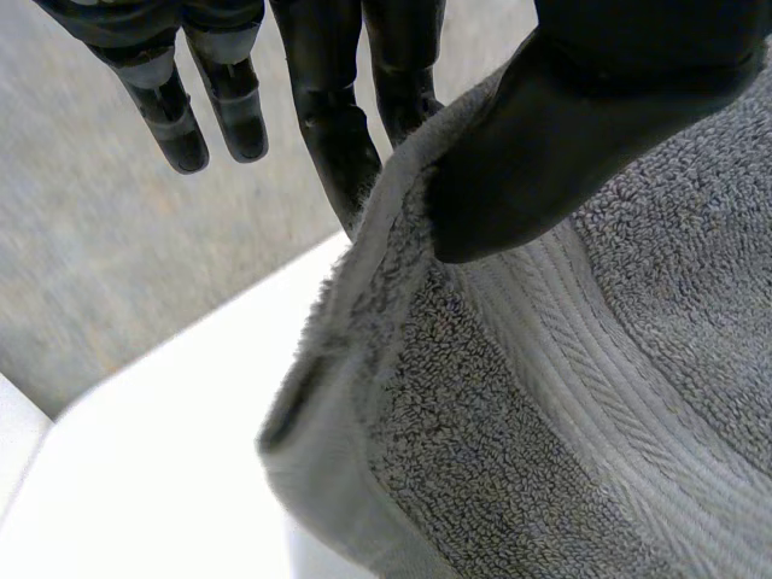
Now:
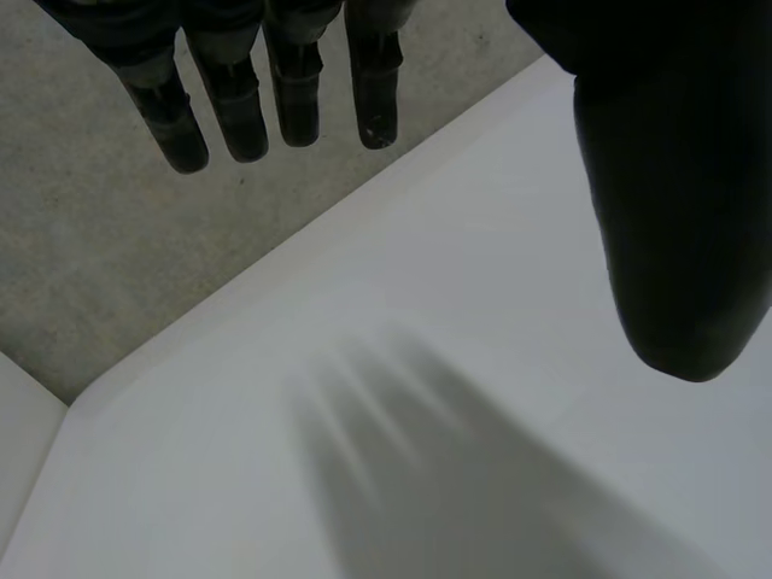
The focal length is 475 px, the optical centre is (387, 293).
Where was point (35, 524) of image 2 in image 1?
out of view
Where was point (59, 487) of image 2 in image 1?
out of view
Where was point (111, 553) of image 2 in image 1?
out of view
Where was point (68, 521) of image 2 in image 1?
out of view
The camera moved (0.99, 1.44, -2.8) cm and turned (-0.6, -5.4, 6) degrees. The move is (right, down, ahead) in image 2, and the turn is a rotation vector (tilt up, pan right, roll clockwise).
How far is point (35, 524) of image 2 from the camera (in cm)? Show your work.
Match in image 1: out of view, so can't triangulate
Depth by eye ≈ 39.2 cm
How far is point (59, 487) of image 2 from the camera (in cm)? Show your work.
Match in image 1: out of view, so can't triangulate
Depth by eye ≈ 42.3 cm
